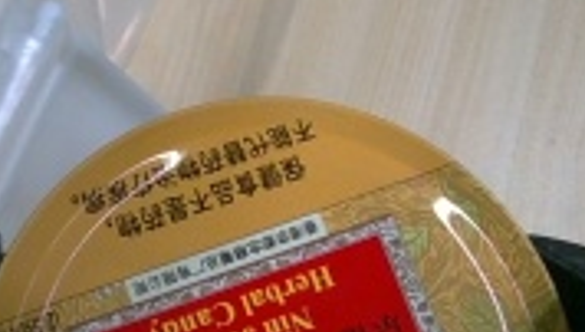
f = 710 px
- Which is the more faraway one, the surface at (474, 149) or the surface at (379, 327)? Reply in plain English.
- The surface at (474, 149) is further away.
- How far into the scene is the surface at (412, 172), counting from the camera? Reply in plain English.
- The depth is 8.4 centimetres.
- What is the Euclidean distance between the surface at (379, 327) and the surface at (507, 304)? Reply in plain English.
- It's about 1.5 centimetres.
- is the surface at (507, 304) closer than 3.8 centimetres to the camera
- No.
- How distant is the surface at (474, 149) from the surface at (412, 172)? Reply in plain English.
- My estimate is 16.9 centimetres.
